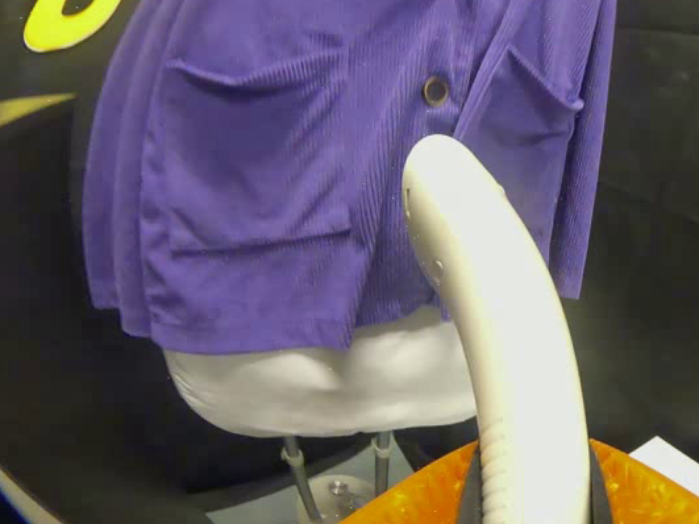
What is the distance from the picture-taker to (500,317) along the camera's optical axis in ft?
0.379

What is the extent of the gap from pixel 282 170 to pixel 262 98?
0.051 m

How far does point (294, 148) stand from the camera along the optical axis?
249 mm

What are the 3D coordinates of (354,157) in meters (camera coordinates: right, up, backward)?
(0.000, 0.069, -0.248)

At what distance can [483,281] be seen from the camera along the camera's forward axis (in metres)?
0.122

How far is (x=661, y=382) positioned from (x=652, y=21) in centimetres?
78.3

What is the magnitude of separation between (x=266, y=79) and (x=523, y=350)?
0.206m

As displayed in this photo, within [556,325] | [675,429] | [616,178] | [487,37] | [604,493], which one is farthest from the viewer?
[616,178]

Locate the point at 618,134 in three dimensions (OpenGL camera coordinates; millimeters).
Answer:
(470, 279, -646)

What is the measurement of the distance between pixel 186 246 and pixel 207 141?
71mm

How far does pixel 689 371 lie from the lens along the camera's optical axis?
51.2 centimetres

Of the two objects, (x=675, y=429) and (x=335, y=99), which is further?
(x=675, y=429)

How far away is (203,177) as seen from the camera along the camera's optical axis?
0.828 ft

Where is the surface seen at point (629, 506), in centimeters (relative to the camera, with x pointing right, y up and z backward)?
(6.1, -7.3, -7.5)

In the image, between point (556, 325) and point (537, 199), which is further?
point (537, 199)

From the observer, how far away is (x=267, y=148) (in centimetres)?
25.0

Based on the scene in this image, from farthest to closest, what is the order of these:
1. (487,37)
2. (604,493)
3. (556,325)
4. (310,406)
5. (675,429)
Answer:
(675,429)
(310,406)
(487,37)
(556,325)
(604,493)

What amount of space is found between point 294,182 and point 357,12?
122mm

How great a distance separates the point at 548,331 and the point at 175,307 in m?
0.233

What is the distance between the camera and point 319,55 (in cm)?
22.5

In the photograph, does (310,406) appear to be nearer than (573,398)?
No

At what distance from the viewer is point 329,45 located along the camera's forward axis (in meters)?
0.226

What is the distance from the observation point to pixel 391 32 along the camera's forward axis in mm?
229
